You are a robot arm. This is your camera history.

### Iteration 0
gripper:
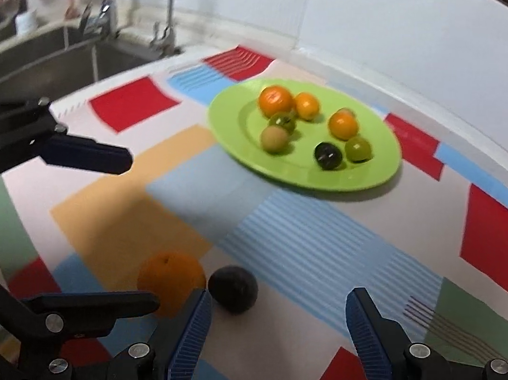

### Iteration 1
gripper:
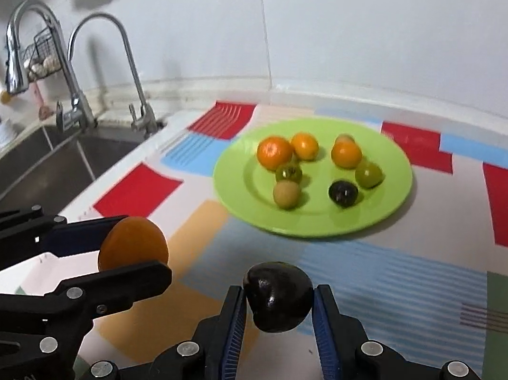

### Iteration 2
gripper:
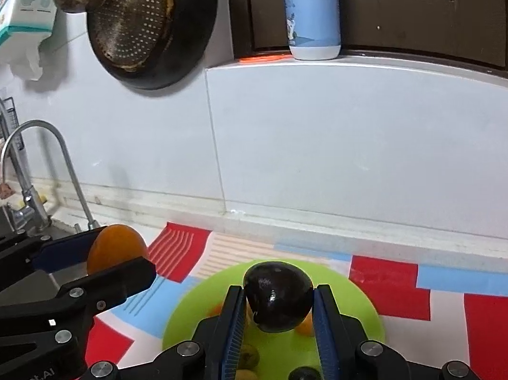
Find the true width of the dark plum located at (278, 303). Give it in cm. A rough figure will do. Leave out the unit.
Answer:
3
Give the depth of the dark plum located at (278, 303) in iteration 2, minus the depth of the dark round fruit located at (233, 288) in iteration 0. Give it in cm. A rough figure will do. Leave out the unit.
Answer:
-6
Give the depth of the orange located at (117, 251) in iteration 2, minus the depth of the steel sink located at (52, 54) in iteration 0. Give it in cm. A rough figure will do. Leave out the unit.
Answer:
-32
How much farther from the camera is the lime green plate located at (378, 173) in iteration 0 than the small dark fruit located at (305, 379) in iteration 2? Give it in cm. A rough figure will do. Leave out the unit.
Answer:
6
